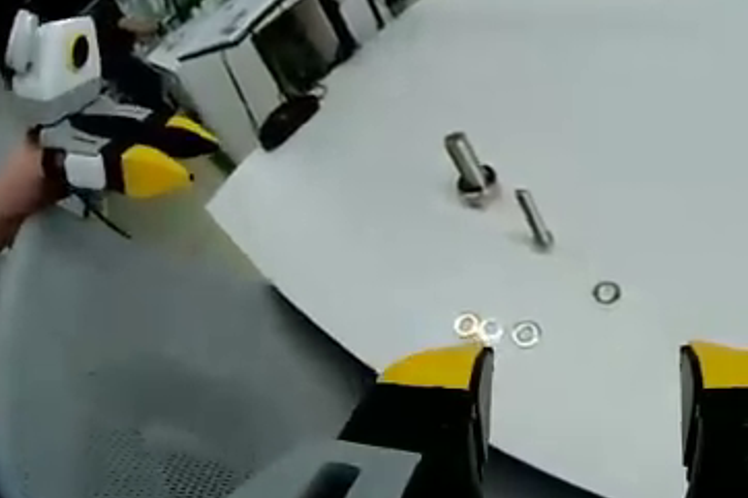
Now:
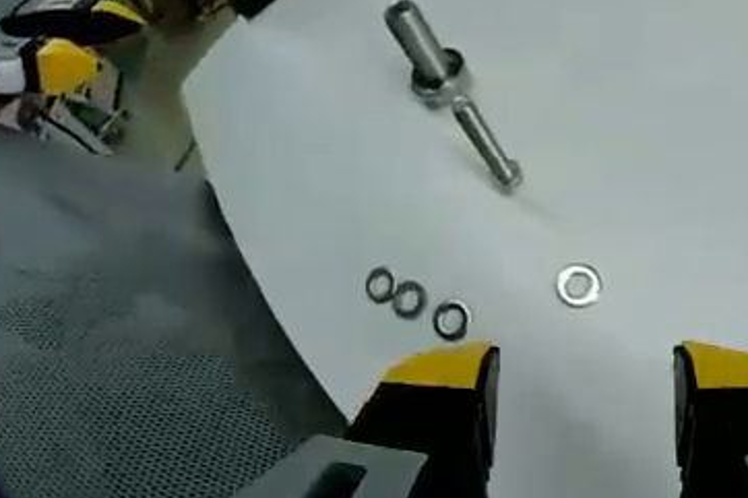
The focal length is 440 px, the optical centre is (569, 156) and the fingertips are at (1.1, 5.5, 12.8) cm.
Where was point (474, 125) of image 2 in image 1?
[529, 207]
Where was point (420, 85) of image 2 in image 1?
[465, 191]
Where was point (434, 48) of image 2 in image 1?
[476, 165]
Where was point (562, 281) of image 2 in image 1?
[596, 293]
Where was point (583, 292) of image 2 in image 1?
[612, 297]
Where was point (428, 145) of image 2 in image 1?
[478, 230]
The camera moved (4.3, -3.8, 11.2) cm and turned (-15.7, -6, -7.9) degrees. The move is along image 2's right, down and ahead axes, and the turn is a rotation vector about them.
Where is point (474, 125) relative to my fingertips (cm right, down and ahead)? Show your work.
In image 1: (529, 207)
Lens distortion: small
Corrected for the turn = (529, 207) rotated by (15.7, 6, 7.9) degrees = (577, 83)
Parallax in x = 577 - 474 = 103 px
Pixels from centre = 577 - 569 = 8 px
Depth = (focal length · move right - pixels from centre · move ahead) / parallax = (440 · 4.3 - 8 · 11.2) / 103 = (1892 - 89.6) / 103 = 1802.4 / 103 = 17.5 cm
Right of the camera = (x - centre x) · depth / focal length = (474 - 569) · 17.5 / 440 = -3.8 cm
Down from the camera = (y - centre y) · depth / focal length = (125 - 156) · 17.5 / 440 = -1.2 cm
From the fingertips = (right, down, depth) - fingertips = (-3.8, -1.2, 17.5) - (1.1, 5.5, 12.8) = (-4.9, -6.7, 4.7) cm
Between the fingers? no
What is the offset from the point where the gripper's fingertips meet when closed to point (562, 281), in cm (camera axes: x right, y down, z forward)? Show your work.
In image 1: (596, 293)
Lens distortion: small
Corrected for the turn = (596, 293) rotated by (15.7, 6, 7.9) degrees = (630, 175)
Parallax in y = 175 - 281 = -106 px
Pixels from centre = 175 - 156 = 19 px
Depth = (focal length · move down - pixels from centre · move ahead) / parallax = (440 · (-3.8) - 19 · 11.2) / (-106) = (-1672 - 212.8) / (-106) = -1884.8 / (-106) = 17.8 cm
Right of the camera ≈ -0.3 cm
Down from the camera ≈ 5.2 cm
From the fingertips = (right, down, depth) - fingertips = (-0.3, 5.2, 17.8) - (1.1, 5.5, 12.8) = (-1.4, -0.3, 5.0) cm
Between the fingers? no
